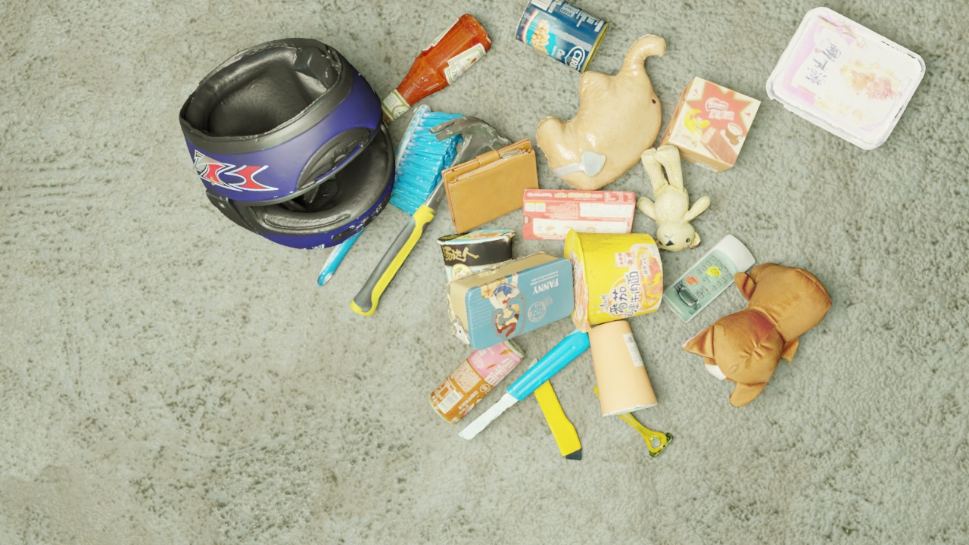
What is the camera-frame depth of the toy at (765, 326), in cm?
94.2
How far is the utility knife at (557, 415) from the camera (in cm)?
101.8
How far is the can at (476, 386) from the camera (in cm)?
100.3
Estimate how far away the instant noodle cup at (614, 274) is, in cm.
94.8
